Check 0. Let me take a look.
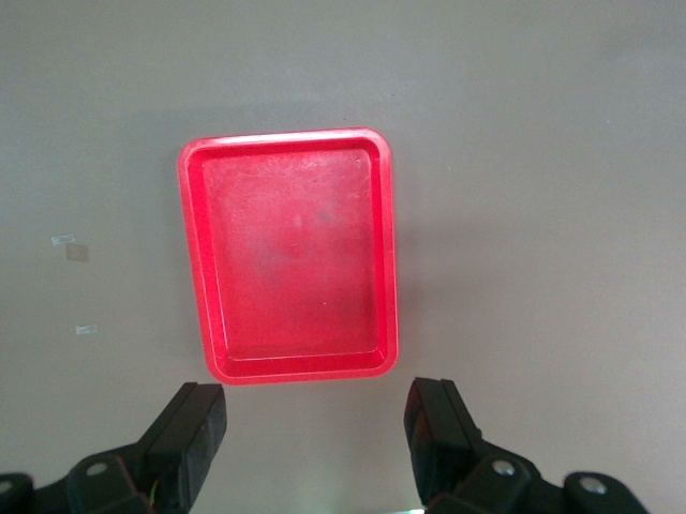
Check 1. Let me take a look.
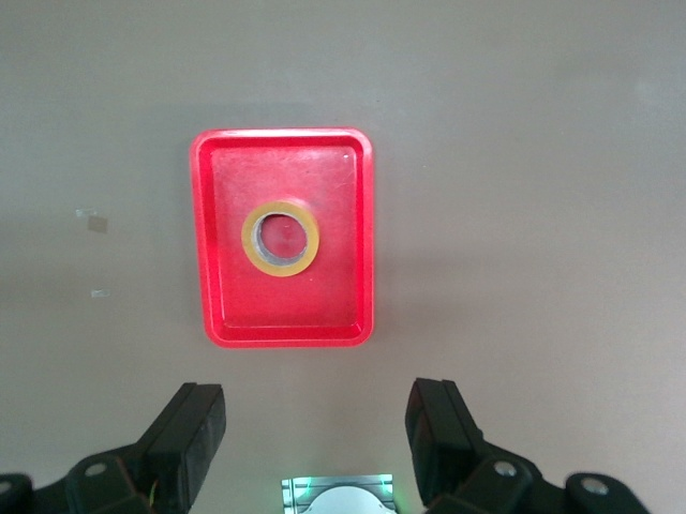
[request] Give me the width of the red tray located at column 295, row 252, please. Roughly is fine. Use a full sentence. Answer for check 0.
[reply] The physical width of the red tray located at column 295, row 252 comes out to 10 inches.
